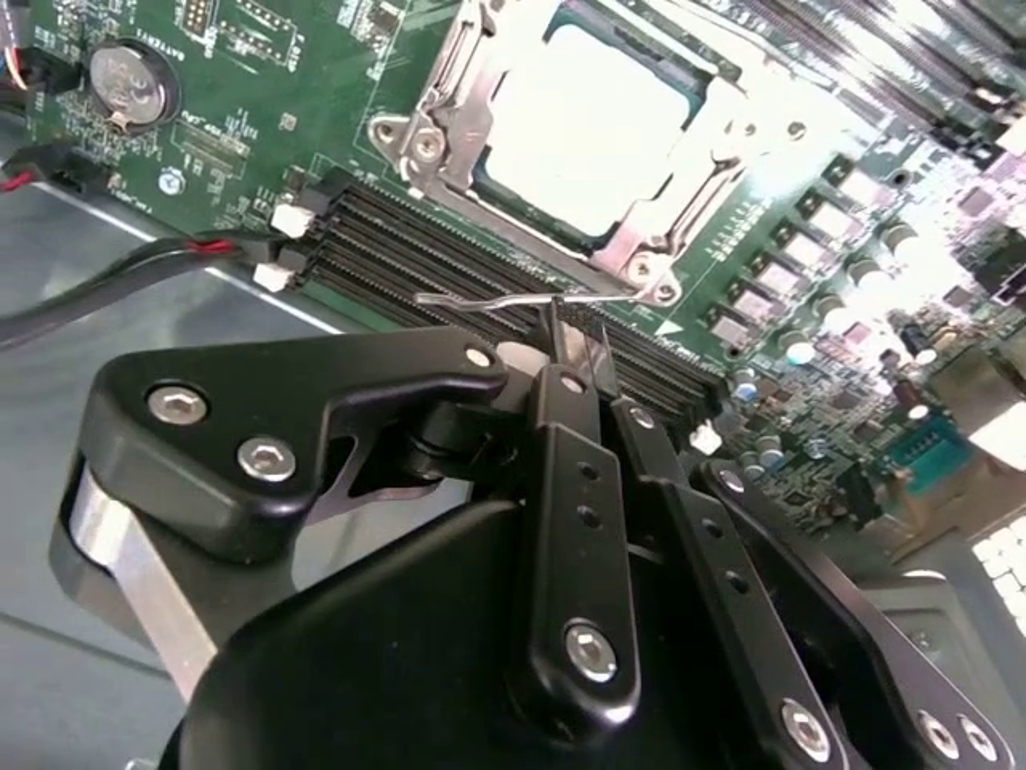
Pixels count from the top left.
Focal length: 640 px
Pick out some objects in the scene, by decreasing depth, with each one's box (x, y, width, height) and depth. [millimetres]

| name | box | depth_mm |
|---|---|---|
| black memory slot | [308, 183, 413, 244] | 194 |
| green motherboard | [29, 0, 997, 525] | 185 |
| black cable | [80, 229, 201, 57] | 177 |
| black cable | [0, 239, 244, 111] | 154 |

